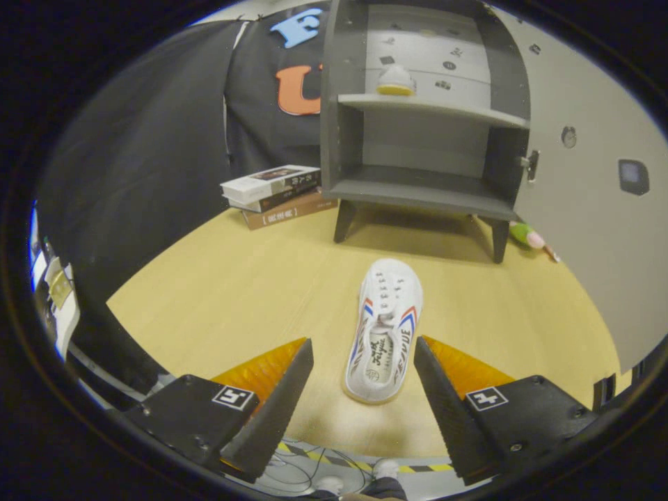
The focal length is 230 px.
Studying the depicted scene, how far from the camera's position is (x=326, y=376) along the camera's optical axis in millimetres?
208

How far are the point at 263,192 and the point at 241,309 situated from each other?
32.7 cm

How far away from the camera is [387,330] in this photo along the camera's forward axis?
0.22 m

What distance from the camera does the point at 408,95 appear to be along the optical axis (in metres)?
0.28

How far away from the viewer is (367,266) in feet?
1.29

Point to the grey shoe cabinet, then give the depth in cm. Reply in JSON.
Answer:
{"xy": [423, 118], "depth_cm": 47.8}

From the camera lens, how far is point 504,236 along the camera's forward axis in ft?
1.17

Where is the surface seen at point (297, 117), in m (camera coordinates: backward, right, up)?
(-0.741, -0.159, 0.590)

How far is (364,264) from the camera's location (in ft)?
1.30

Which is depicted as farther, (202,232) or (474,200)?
(202,232)

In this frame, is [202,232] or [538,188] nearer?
[538,188]

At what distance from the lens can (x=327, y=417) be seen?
0.16m

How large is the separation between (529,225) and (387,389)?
326mm

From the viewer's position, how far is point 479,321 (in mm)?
251

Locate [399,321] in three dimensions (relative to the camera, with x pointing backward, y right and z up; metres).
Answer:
(-0.229, 0.069, -0.089)

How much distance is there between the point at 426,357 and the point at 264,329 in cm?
21.9

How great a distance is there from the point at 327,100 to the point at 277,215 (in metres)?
0.34

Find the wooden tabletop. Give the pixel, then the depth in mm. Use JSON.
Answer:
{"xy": [242, 285], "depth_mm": 356}

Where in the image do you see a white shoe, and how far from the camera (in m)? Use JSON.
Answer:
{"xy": [383, 332], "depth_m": 0.218}
